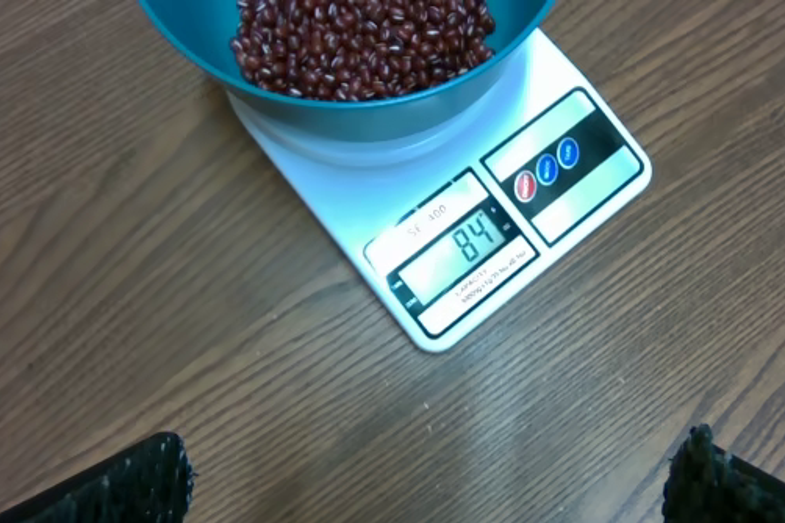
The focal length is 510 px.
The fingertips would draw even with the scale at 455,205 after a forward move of 168 mm.
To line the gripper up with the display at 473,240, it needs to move 17 mm right.
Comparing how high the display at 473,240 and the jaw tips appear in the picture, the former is higher.
